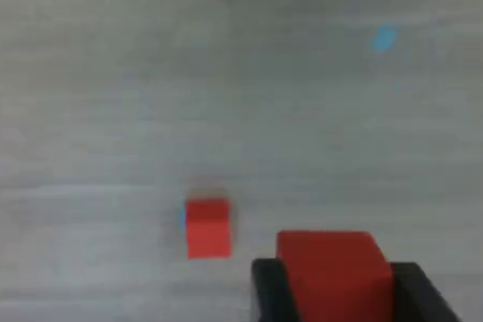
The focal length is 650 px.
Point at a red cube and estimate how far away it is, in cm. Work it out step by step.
Position in the image: (208, 215)
Edge pixels: (208, 198), (208, 258)
Span in pixels = 258 − 198 = 60 px
Actual span ≈ 3.5 cm
Distance = focal length × actual span ÷ span in pixels = 650 × 3.5 ÷ 60 = 37.9 cm
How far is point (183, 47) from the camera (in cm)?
36.3
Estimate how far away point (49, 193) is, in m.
0.40
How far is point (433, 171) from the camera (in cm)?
38.9
